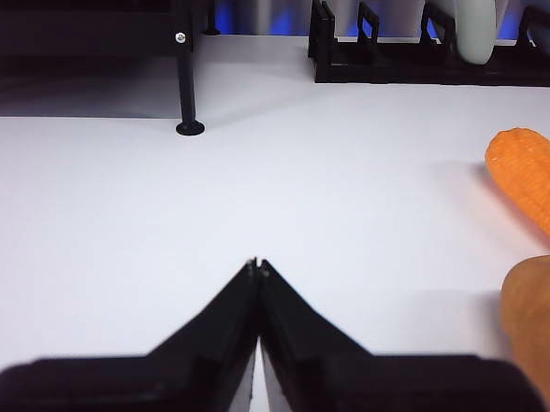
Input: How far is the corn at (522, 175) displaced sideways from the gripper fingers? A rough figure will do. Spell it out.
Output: one hundred ninety-two millimetres right
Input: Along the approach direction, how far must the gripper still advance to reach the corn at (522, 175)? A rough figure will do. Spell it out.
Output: one hundred seventy-nine millimetres
